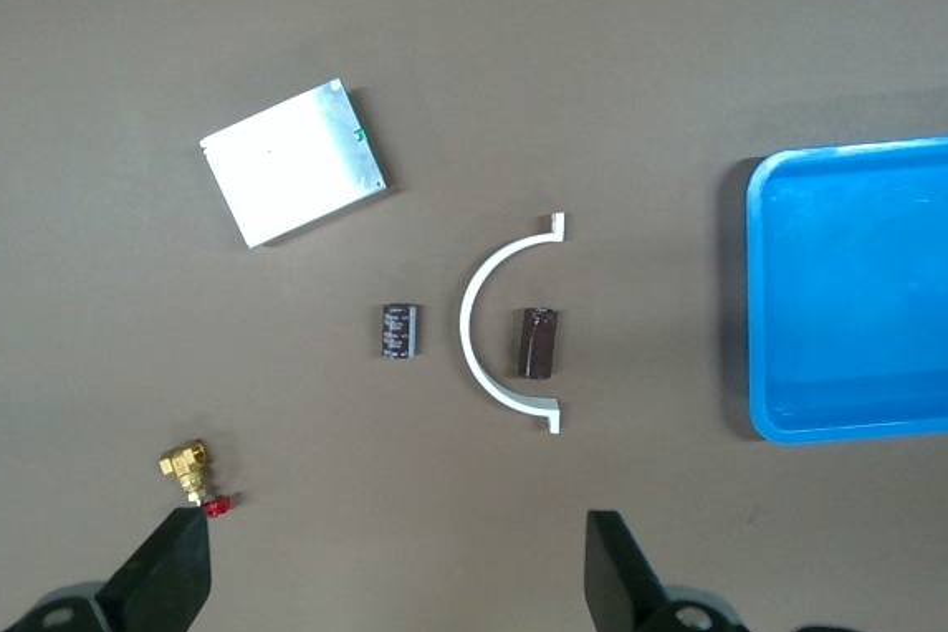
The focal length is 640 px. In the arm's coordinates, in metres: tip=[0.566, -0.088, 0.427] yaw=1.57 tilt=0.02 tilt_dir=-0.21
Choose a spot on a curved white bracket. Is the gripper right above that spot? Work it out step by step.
Curved white bracket: at (543, 407)
Going straight down, the gripper lands at: (428, 320)
Gap right in the picture: about 0.103 m
Gap up in the picture: about -0.078 m
Picture right, in the arm's axes = (cos(yaw), sin(yaw)) = (cos(1.57), sin(1.57)) = (0.001, 1.000)
Picture up, in the arm's axes = (-sin(yaw), cos(yaw)) = (-1.000, 0.001)
Move = gap right * picture right + gap up * picture up = 0.103 * (0.001, 1.000) + (-0.078) * (-1.000, 0.001) = (0.078, 0.103) m
New position = tip + move = (0.566, -0.088) + (0.078, 0.103) = (0.644, 0.015) m
Distance to move = sqrt(0.078^2 + 0.103^2) = 0.129 m
Lined up (within 0.02 m)? 0.129 >= 0.02, so no
